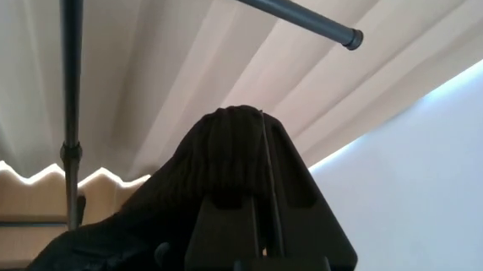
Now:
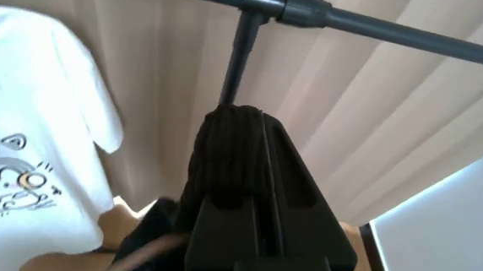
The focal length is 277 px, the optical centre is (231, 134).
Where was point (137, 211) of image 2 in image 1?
[28, 177]
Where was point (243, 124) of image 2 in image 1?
on the gripper
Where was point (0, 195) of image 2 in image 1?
out of view
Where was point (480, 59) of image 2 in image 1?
[336, 37]
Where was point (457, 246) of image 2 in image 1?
[337, 209]
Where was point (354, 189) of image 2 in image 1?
hidden
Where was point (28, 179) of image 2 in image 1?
out of view
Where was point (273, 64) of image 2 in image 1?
[169, 22]
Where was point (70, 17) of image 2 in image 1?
out of view
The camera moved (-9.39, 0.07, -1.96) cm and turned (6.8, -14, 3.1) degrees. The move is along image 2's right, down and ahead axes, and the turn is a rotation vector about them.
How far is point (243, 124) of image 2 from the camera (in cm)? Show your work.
Same point in image 1: it moves with the camera, so can't triangulate
Depth by eye: about 11.2 cm
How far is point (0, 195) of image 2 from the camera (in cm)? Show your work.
Same point in image 1: out of view, so can't triangulate
Depth by eye: about 55.0 cm
